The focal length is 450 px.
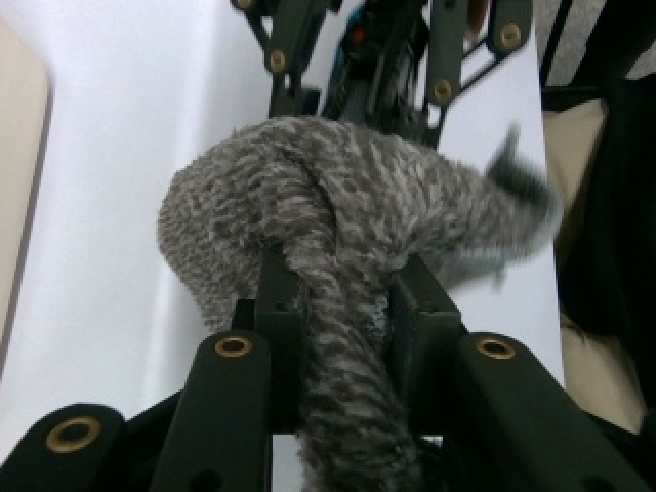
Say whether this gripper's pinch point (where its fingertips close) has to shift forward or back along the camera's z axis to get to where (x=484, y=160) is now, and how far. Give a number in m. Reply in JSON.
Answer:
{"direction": "forward", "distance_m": 0.149}

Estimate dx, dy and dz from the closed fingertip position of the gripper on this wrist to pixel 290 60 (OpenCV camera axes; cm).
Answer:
(-1.4, -6.7, 2.8)

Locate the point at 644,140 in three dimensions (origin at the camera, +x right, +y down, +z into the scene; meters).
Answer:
(0.238, -0.080, 0.350)

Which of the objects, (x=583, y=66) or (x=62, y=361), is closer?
(x=62, y=361)

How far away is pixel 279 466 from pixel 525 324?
0.15m

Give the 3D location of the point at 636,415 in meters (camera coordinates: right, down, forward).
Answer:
(0.211, 0.116, 0.319)

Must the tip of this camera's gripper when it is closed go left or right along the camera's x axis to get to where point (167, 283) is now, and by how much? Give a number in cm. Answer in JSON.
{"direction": "left", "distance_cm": 9.5}

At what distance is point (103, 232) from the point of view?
26.0cm

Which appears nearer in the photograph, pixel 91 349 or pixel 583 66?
pixel 91 349

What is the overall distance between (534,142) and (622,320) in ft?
0.48

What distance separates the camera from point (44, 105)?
0.27 m

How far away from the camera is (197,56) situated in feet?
0.93

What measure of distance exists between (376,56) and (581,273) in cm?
27.6

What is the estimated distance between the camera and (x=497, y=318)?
0.24 m

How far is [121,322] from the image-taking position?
24.8 centimetres

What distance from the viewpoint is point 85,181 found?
26.8 centimetres

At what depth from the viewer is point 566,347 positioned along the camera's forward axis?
34.3cm

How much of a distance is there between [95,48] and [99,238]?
5.26 inches

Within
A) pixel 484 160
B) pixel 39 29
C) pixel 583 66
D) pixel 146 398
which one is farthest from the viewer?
pixel 583 66

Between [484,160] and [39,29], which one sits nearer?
[484,160]

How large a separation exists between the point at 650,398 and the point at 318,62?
31.7 cm

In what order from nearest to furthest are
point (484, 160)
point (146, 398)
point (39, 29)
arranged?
point (146, 398), point (484, 160), point (39, 29)

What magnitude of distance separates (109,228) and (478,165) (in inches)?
8.73

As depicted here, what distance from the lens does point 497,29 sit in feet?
0.41

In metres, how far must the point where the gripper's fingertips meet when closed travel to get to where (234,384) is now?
0.06

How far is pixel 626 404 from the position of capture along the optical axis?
0.32m

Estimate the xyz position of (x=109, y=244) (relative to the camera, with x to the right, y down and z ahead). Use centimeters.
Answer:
(-13.1, -0.1, 25.9)
